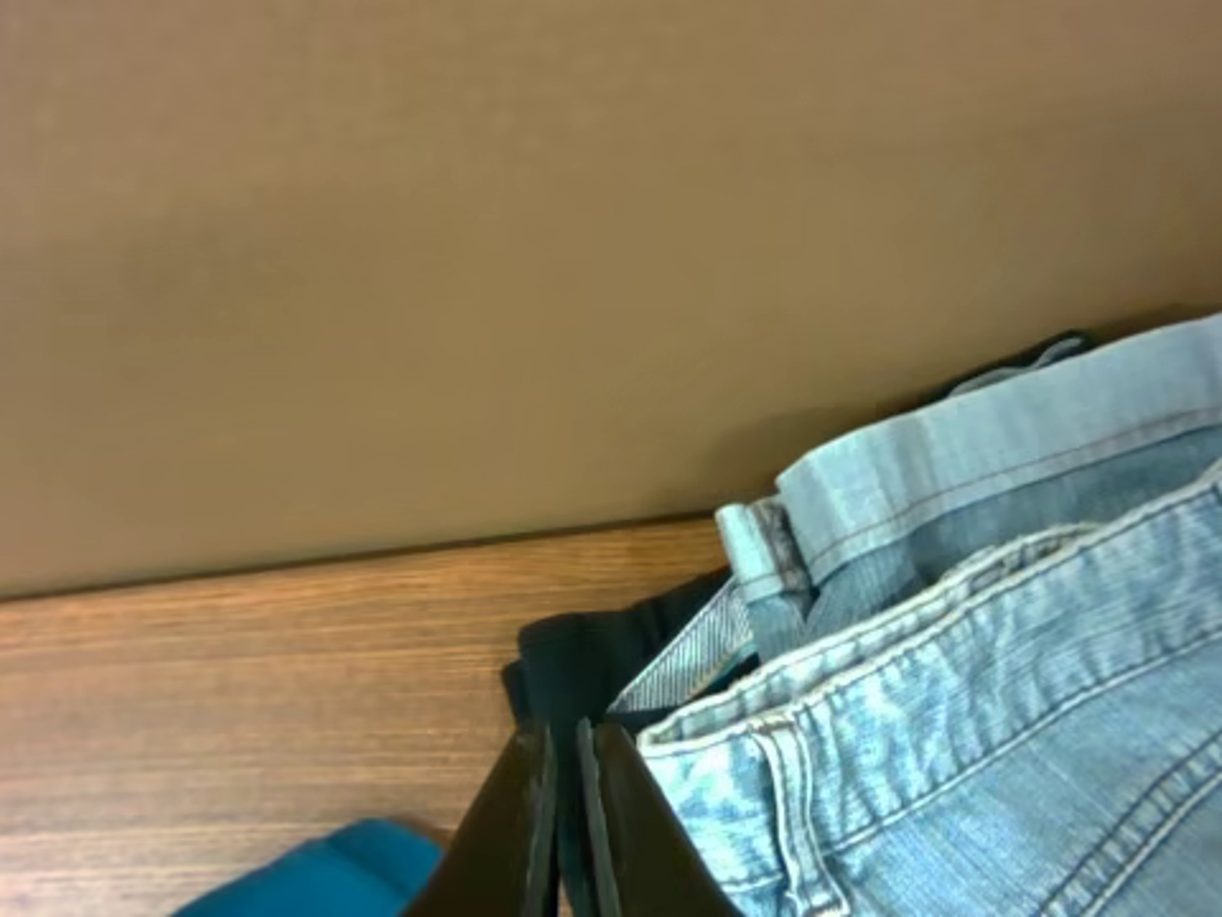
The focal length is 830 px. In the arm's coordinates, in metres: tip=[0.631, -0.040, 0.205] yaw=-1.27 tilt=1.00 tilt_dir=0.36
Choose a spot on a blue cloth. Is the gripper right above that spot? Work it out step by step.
Blue cloth: pixel (355, 874)
Where the gripper would land: (646, 905)
Gap right in the image ≈ -0.100 m
Gap up in the image ≈ 0.009 m
Image right, in the arm's axes = (cos(yaw), sin(yaw)) = (cos(-1.27), sin(-1.27)) = (0.296, -0.955)
Image up, in the arm's axes = (-sin(yaw), cos(yaw)) = (0.955, 0.296)
Move = gap right · image right + gap up · image up = -0.100 · (0.296, -0.955) + 0.009 · (0.955, 0.296) = (-0.021, 0.098) m
Goal = tip + move = (0.631, -0.040) + (-0.021, 0.098) = (0.610, 0.058) m
Distance to move = √((-0.021)² + 0.098²) = 0.100 m
Lined up (within 0.02 m)? 0.100 ≥ 0.02, so no
